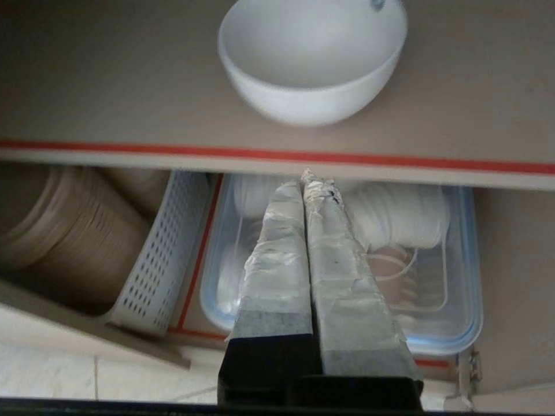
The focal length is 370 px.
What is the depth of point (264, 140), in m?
0.271
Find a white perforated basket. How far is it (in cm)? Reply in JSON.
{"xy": [140, 312], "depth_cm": 52.9}
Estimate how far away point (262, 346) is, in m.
0.072
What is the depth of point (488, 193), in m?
0.432
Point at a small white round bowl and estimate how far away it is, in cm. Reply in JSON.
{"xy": [310, 51], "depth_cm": 29.4}
